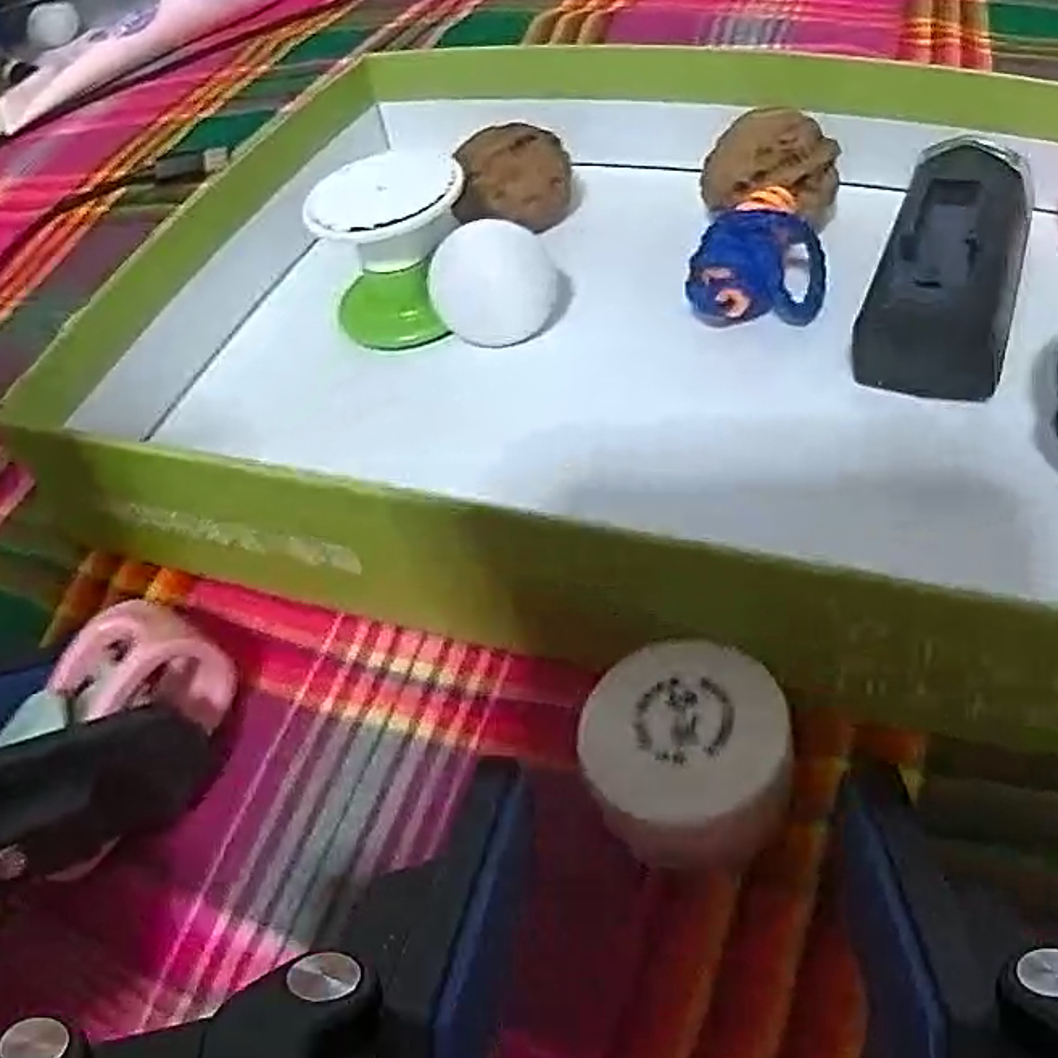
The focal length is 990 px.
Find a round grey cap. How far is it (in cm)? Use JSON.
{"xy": [685, 772], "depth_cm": 11.6}
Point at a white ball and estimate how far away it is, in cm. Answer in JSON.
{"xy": [500, 281], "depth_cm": 18.5}
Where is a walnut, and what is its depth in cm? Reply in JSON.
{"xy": [516, 176], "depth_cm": 20.8}
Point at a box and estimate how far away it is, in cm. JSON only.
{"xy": [524, 570], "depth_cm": 12.9}
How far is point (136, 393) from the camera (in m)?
0.181
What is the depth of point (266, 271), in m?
0.215
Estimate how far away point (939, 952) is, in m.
0.081
